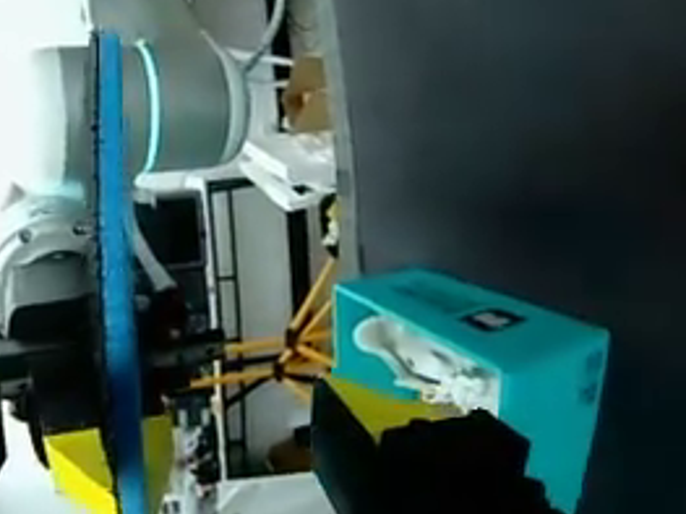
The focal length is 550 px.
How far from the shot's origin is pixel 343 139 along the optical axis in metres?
0.996

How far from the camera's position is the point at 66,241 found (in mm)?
296

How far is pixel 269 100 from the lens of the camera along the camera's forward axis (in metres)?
3.242

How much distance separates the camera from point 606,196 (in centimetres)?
47.6

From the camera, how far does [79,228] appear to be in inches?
12.20

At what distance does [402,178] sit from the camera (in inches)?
32.37

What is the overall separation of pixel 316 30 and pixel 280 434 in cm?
249.0

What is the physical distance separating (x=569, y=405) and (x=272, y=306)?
3039 millimetres

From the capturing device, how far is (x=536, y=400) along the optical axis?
1.482 ft

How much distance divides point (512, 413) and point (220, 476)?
290.6 cm

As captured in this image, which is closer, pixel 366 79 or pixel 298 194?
pixel 366 79

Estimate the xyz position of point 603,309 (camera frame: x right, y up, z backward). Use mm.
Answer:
(259, -57, -494)

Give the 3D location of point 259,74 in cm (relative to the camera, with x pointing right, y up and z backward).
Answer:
(-47.9, 110.0, -318.3)

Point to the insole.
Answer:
(110, 319)

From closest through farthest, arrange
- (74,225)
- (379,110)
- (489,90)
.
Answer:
(74,225) → (489,90) → (379,110)

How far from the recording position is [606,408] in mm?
493

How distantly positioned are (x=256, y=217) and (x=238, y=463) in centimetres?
162.0

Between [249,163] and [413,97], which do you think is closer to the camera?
[413,97]
